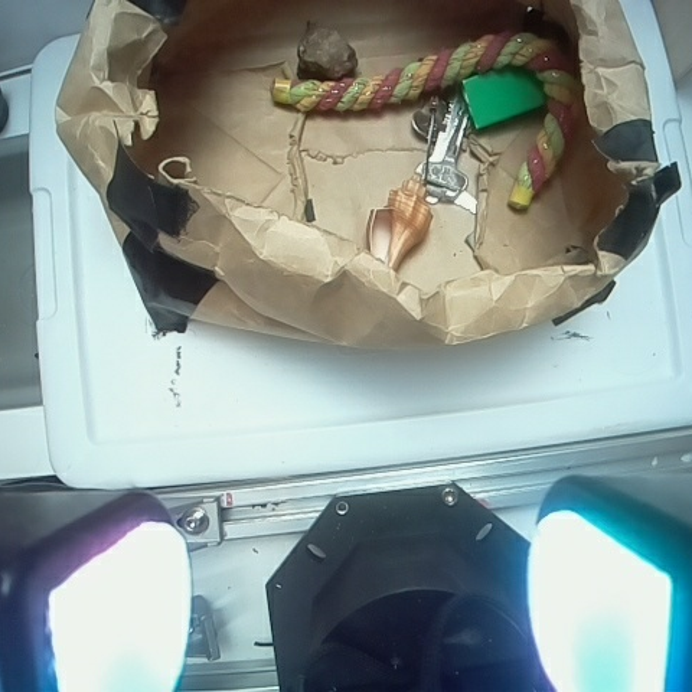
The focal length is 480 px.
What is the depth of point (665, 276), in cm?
28.8
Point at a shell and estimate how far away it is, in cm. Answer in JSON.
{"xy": [400, 228], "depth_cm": 27.1}
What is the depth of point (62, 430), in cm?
29.1
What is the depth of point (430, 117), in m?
0.285
